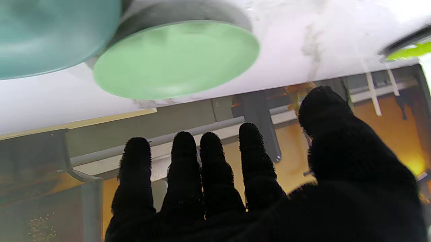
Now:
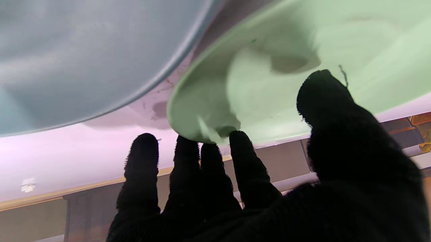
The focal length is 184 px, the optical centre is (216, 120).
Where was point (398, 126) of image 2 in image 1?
[274, 93]
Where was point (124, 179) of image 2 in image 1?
[51, 128]
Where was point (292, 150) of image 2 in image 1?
[202, 107]
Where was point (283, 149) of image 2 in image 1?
[195, 105]
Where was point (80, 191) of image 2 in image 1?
[3, 139]
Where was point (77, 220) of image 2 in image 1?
[5, 164]
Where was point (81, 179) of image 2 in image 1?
[7, 126]
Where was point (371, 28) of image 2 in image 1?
[207, 39]
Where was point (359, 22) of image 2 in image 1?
[198, 36]
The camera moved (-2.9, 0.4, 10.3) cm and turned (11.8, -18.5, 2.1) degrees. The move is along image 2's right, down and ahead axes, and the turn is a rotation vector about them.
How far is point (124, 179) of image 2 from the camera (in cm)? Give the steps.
Same point in image 1: (51, 128)
Lens distortion: small
Corrected for the turn = (51, 128) rotated by (-11.8, 18.5, -2.1) degrees = (134, 166)
Parallax in y = 166 - 179 = -13 px
Pixels from centre = 166 - 120 = 46 px
Depth = (focal length · move down - pixels from centre · move ahead) / parallax = (184 · 0.4 - 46 · 10.3) / (-13) = (73.6 - 473.8) / (-13) = -400.2 / (-13) = 30.8 cm
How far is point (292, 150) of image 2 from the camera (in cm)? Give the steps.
Same point in image 1: (202, 107)
Lens distortion: small
Corrected for the turn = (202, 107) rotated by (-11.8, 18.5, -2.1) degrees = (263, 145)
Parallax in x = 263 - 292 = -29 px
Pixels from centre = 263 - 216 = 47 px
Depth = (focal length · move right - pixels from centre · move ahead) / parallax = (184 · (-2.9) - 47 · 10.3) / (-29) = (-533.6 - 484.1) / (-29) = -1017.7 / (-29) = 35.1 cm
